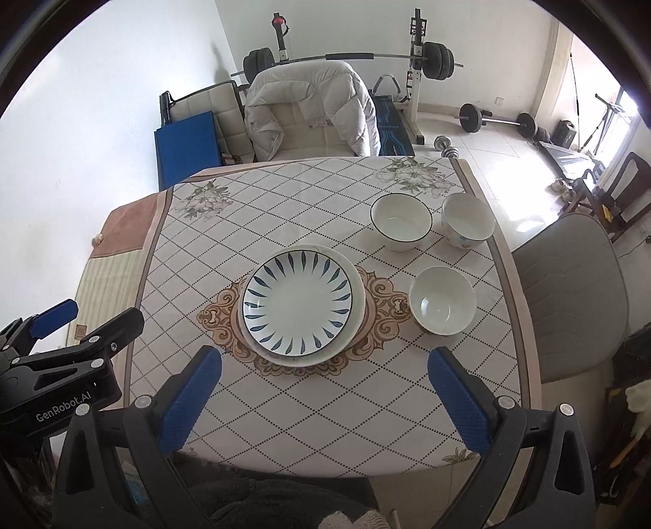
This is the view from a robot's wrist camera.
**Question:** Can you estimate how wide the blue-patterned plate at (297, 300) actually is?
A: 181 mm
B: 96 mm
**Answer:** A

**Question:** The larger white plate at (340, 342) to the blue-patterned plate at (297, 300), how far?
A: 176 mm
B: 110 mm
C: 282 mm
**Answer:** B

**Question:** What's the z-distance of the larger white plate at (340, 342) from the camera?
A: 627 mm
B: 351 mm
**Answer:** B

